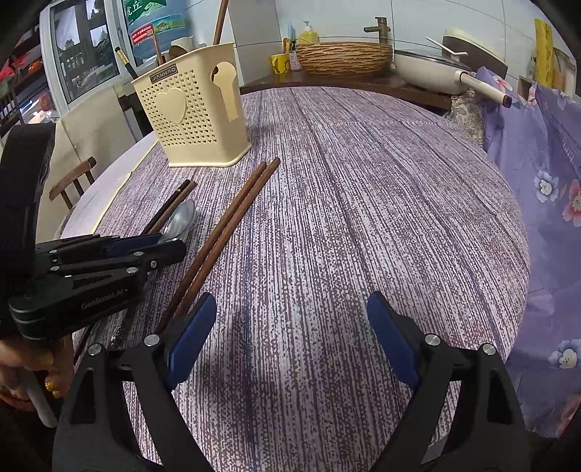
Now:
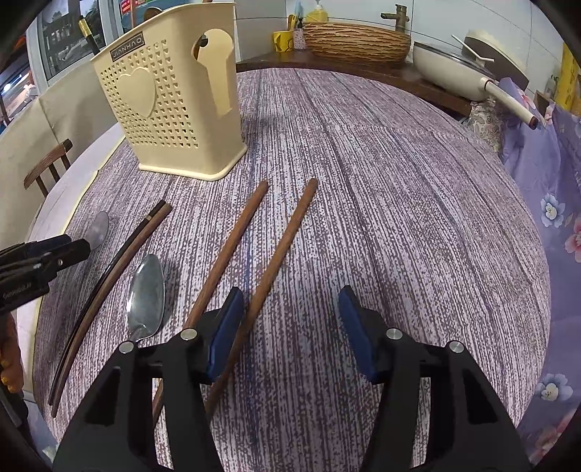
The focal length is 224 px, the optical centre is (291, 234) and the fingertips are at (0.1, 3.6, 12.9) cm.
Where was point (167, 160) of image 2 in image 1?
[192, 155]
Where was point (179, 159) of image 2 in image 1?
[202, 153]
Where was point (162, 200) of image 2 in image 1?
[191, 180]
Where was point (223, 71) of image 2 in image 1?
[230, 90]
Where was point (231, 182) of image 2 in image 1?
[241, 166]
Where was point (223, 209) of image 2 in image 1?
[235, 181]
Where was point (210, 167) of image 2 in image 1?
[225, 157]
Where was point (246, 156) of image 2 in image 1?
[251, 150]
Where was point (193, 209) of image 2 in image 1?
[213, 183]
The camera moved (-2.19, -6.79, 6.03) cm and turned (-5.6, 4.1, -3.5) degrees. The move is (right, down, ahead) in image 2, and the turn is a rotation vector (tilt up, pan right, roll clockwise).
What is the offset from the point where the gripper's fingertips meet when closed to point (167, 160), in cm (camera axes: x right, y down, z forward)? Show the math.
In image 1: (192, 155)
Lens distortion: too large to triangulate
Estimated depth ≈ 19.1 cm
Right of the camera ≈ -12.4 cm
Down from the camera ≈ -7.4 cm
From the fingertips = (right, down, depth) - fingertips = (-12.4, -7.4, 19.1) - (0.1, 3.6, 12.9) = (-12.5, -11.0, 6.2) cm
Between the fingers? no
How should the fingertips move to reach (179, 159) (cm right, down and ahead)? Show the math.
In image 1: (202, 153)
Lens distortion: too large to triangulate
Estimated depth ≈ 18.4 cm
Right of the camera ≈ -10.6 cm
Down from the camera ≈ -7.1 cm
From the fingertips = (right, down, depth) - fingertips = (-10.6, -7.1, 18.4) - (0.1, 3.6, 12.9) = (-10.7, -10.7, 5.5) cm
Between the fingers? no
